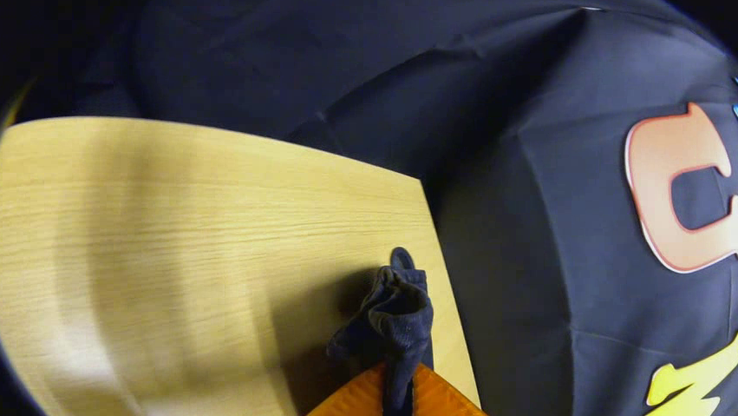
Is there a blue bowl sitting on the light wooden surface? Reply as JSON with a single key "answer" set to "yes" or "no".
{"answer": "no"}
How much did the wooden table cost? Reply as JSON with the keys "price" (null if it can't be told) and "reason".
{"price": null, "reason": "The photo does not show what the table cost."}
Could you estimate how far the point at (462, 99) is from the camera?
46.2 cm
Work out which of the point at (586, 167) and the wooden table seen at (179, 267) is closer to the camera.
The wooden table seen at (179, 267)
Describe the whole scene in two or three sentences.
A light wood-grain tabletop fills much of the left side, with a crumpled dark cloth at the orange gripper near the bottom. Black fabric hangs behind and beside the table. On the right, colourful cut-out shapes that look like letters, including an orange one and a yellow one, are attached to the black fabric.
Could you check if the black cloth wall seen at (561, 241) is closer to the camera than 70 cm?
Yes
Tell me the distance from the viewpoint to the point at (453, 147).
47.3 cm
